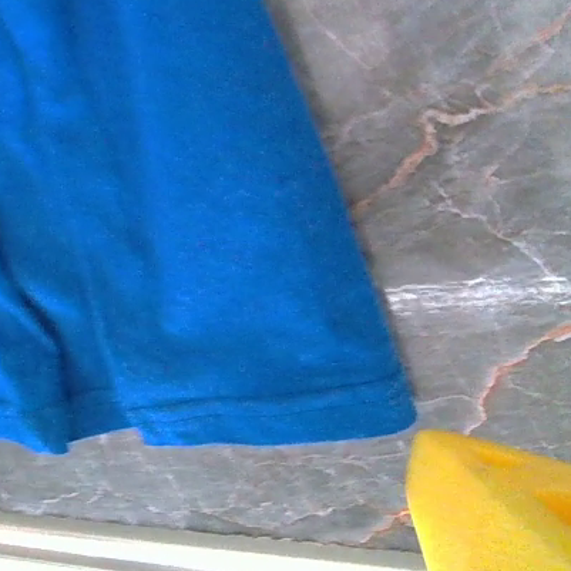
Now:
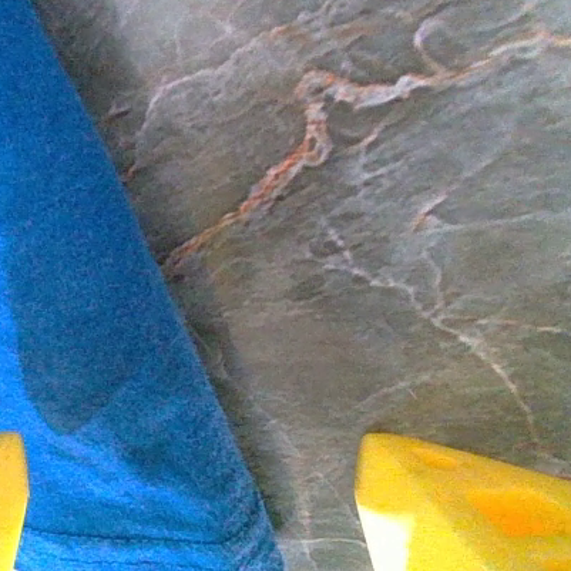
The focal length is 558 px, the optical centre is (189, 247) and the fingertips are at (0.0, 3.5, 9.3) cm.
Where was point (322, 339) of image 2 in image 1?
[437, 251]
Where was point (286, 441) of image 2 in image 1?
[416, 325]
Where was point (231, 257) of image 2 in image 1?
[385, 208]
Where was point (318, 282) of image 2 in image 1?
[433, 218]
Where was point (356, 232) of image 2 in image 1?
[453, 189]
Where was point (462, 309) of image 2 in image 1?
[512, 226]
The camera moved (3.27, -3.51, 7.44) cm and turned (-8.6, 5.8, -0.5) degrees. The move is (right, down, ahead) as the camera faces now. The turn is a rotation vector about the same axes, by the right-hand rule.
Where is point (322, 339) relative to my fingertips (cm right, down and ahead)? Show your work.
In image 1: (437, 251)
Lens distortion: small
With the camera's turn undone = (437, 251) rotated by (8.6, -5.8, 0.5) degrees = (374, 170)
Disparity in y = 170 - 339 = -169 px
Pixels from centre = 170 - 247 = -77 px
Depth = (focal length × move down - pixels from centre × move ahead) / disparity = (558 × (-3.51) - (-77) × 7.44) / (-169) = (-1958.58 - (-572.88)) / (-169) = -1385.7 / (-169) = 8.2 cm
Right of the camera = (x - centre x) × depth / focal length = (322 - 189) × 8.2 / 558 = 2.0 cm
Down from the camera = (y - centre y) × depth / focal length = (339 - 247) × 8.2 / 558 = 1.4 cm
Offset = (right, down, depth) - fingertips = (2.0, 1.4, 8.2) - (0.0, 3.5, 9.3) = (2.0, -2.1, -1.1) cm
If I closed now, would that point be between the fingertips? no
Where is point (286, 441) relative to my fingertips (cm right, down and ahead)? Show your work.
In image 1: (416, 325)
Lens distortion: small
With the camera's turn undone = (416, 325) rotated by (8.6, -5.8, 0.5) degrees = (350, 241)
Disparity in y = 241 - 441 = -200 px
Pixels from centre = 241 - 247 = -6 px
Depth = (focal length × move down - pixels from centre × move ahead) / disparity = (558 × (-3.51) - (-6) × 7.44) / (-200) = (-1958.58 - (-44.64)) / (-200) = -1913.94 / (-200) = 9.6 cm
Right of the camera = (x - centre x) × depth / focal length = (286 - 189) × 9.6 / 558 = 1.7 cm
Down from the camera = (y - centre y) × depth / focal length = (441 - 247) × 9.6 / 558 = 3.3 cm
Offset = (right, down, depth) - fingertips = (1.7, 3.3, 9.6) - (0.0, 3.5, 9.3) = (1.7, -0.2, 0.3) cm
If I closed now, would that point be between the fingertips? yes
